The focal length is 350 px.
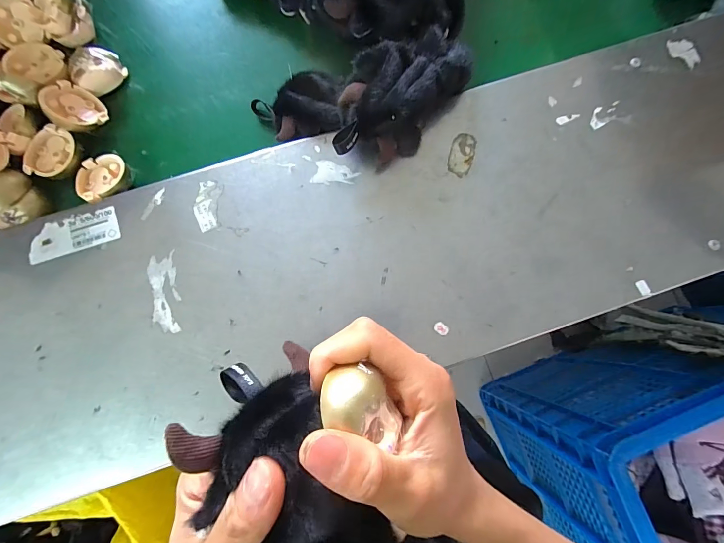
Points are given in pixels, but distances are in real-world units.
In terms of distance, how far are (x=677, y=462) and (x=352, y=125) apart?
70.4 centimetres

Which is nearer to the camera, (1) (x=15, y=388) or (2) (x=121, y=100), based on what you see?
(1) (x=15, y=388)

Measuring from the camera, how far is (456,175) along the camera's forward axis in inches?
12.94

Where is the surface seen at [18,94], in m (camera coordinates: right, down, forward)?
(-0.317, -0.163, 0.325)

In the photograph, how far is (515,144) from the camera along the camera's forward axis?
33.4 centimetres

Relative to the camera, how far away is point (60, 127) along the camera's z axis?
332 mm

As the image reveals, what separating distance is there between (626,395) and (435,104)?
63.3 centimetres

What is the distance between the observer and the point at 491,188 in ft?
1.078

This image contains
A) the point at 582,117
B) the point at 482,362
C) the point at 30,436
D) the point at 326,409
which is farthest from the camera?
the point at 482,362

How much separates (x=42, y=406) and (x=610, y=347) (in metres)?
1.078

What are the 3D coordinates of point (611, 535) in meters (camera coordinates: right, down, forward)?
(0.389, 0.410, 0.547)

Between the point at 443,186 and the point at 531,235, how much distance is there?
0.092 metres

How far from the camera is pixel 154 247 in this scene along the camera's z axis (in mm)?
314

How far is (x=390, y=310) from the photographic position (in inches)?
12.18

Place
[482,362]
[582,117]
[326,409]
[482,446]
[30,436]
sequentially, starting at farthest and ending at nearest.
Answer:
[482,362] > [482,446] > [582,117] > [30,436] > [326,409]

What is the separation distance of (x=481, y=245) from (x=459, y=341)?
88mm

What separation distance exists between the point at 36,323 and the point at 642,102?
58.9 cm

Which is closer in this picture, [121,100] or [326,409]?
[326,409]

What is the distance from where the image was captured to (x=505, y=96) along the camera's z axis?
0.340 meters

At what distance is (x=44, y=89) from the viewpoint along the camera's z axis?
0.325 metres

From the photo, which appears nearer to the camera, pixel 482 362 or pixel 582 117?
pixel 582 117

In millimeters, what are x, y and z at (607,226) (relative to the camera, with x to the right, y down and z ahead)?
(229, -42, 327)

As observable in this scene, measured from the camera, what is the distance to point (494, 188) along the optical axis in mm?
329
